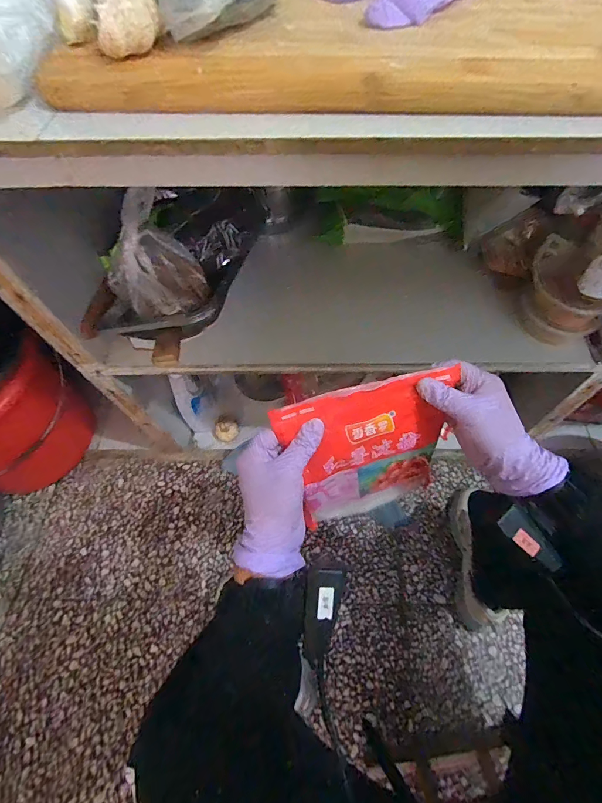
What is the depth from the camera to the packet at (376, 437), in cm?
38.2
